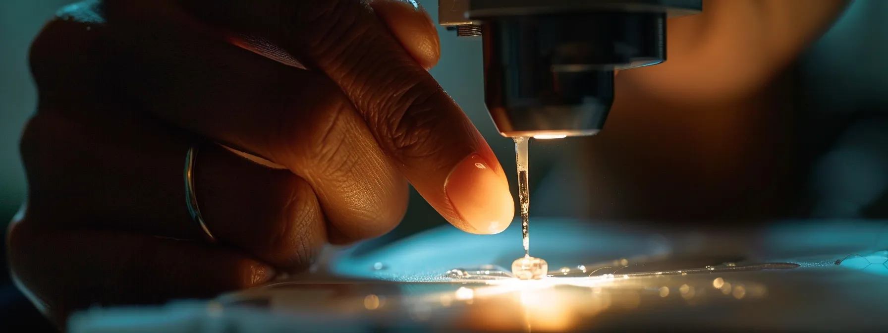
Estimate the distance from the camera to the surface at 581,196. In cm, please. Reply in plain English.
The surface at 581,196 has a depth from the camera of 25.1cm.

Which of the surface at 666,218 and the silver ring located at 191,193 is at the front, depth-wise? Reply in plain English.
Of the surface at 666,218 and the silver ring located at 191,193, the one in front from the camera's view is the silver ring located at 191,193.

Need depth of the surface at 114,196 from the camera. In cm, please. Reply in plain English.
The range from the camera to the surface at 114,196 is 21.7cm.

